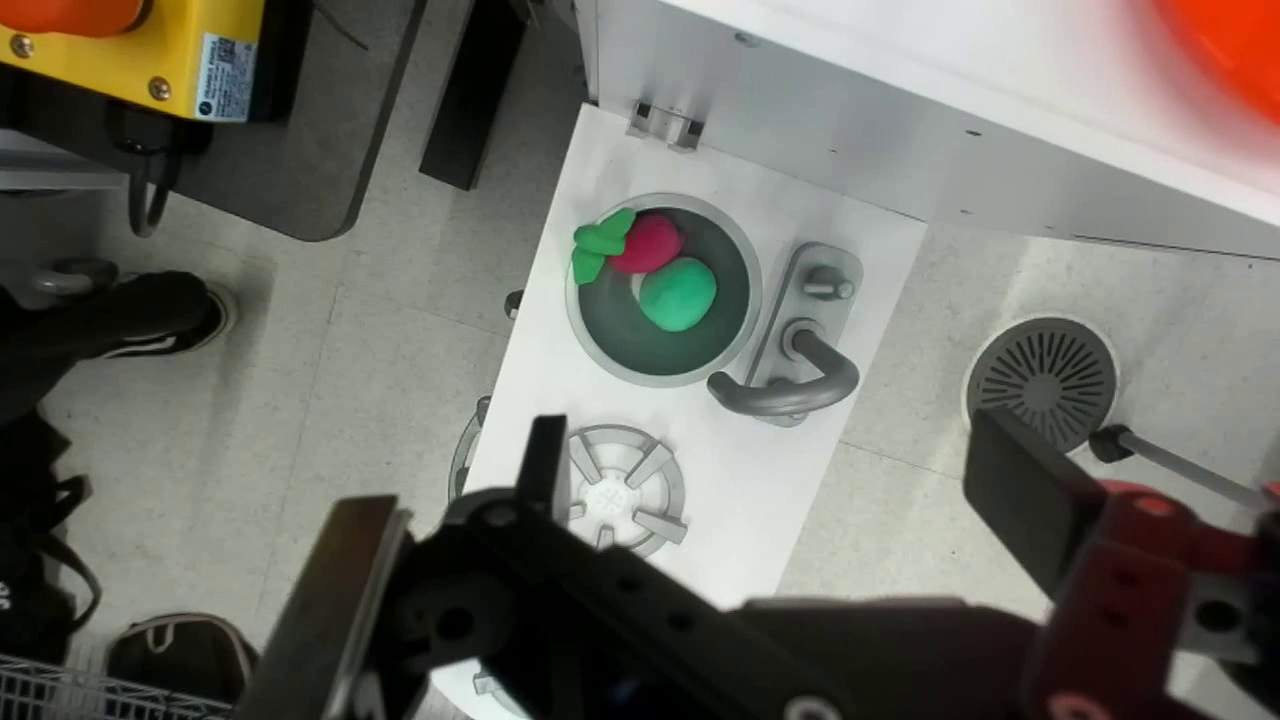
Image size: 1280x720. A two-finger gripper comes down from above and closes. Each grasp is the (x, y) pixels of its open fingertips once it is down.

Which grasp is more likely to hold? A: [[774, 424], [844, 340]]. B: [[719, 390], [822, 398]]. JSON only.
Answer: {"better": "A", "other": "finger_hits_object"}

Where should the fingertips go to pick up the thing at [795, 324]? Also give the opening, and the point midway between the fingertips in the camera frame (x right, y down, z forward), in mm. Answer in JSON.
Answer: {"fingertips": [[777, 355], [841, 407]], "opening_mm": 58, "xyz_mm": [115, 15, 494]}

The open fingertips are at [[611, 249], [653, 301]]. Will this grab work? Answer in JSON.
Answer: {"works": false, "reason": "finger_hits_object"}

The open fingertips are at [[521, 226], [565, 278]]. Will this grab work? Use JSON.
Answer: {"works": false, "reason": "misses"}

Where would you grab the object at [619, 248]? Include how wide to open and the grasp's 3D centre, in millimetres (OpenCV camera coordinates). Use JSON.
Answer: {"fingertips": [[585, 209], [616, 272]], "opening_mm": 55, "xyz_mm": [-30, -94, 580]}

